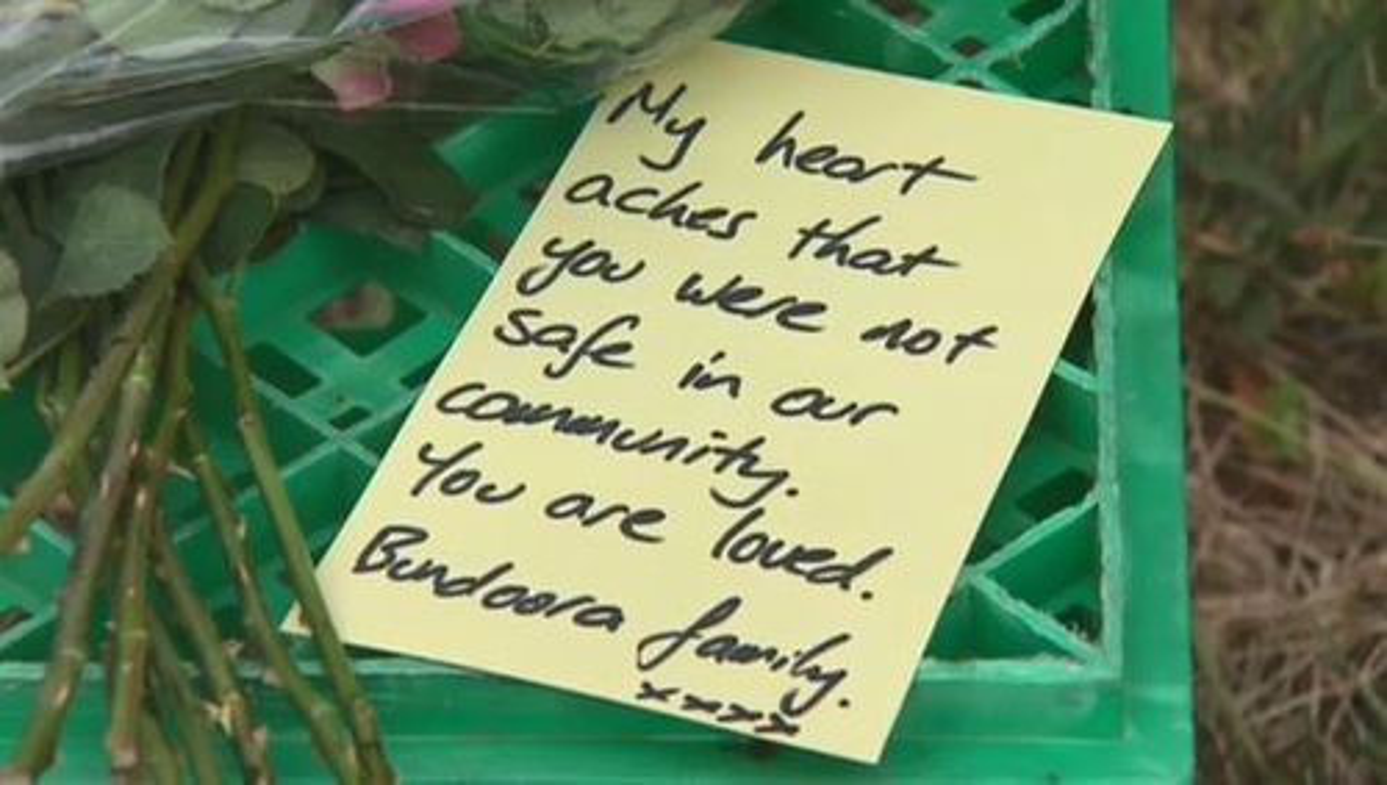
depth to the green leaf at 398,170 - 925 millimetres
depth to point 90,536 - 855 millimetres
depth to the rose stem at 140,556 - 855 millimetres
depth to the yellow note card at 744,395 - 895 millimetres
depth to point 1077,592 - 892 millimetres
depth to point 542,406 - 898 millimetres
